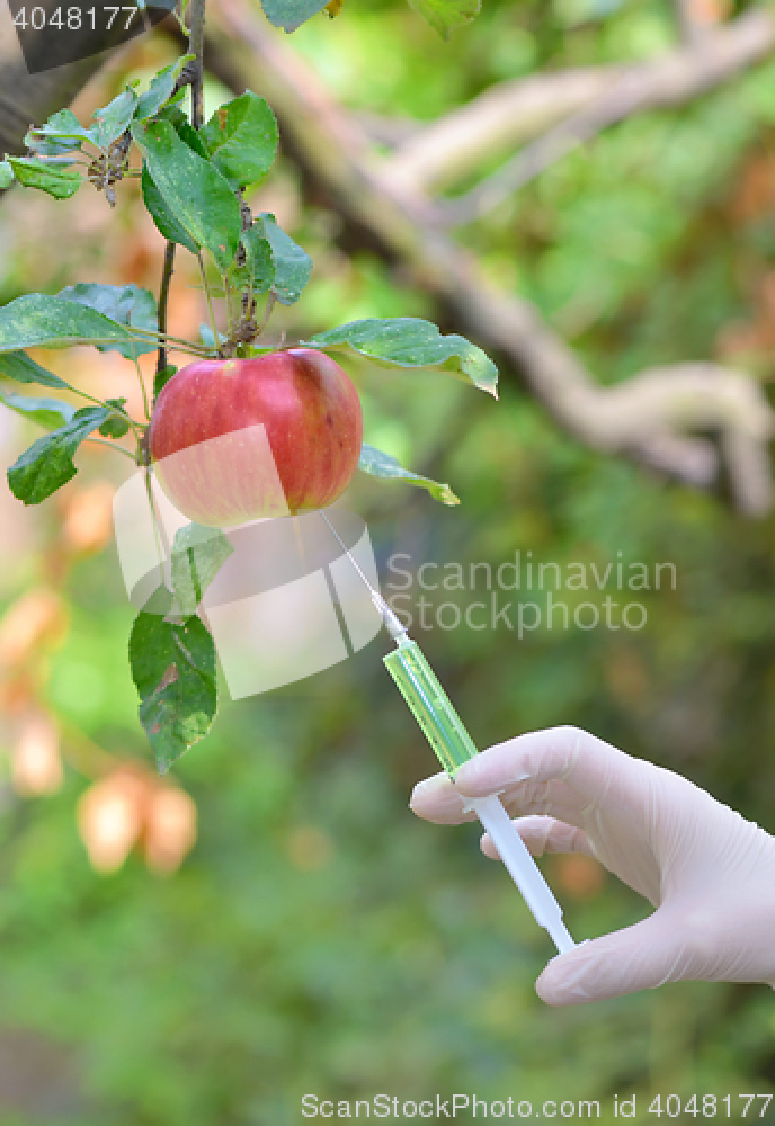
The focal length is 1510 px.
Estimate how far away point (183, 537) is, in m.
0.501
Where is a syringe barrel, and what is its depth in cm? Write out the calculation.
Position in the image: (431, 706)
Edges: (397, 647), (462, 762)
Span in the image = √((462 − 397)² + (762 − 647)²) = 132 px
Physical span ≈ 5.0 cm
Distance from the camera = focal length × physical span ÷ span in the image = 1510 × 5.0 ÷ 132 = 57.2 cm
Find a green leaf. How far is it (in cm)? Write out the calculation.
Position in the image: (413, 347)
Edges: (305, 341), (496, 368)
Span in the image = √((496 − 305)² + (368 − 341)²) = 193 px
Physical span ≈ 5.8 cm
Distance from the camera = focal length × physical span ÷ span in the image = 1510 × 5.8 ÷ 193 = 45.4 cm
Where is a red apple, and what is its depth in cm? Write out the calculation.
Position in the image: (242, 460)
Edges: (152, 458), (361, 415)
Span in the image = √((361 − 152)² + (458 − 415)²) = 213 px
Physical span ≈ 6.7 cm
Distance from the camera = focal length × physical span ÷ span in the image = 1510 × 6.7 ÷ 213 = 47.5 cm
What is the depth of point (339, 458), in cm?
48.3
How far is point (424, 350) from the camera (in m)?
0.449
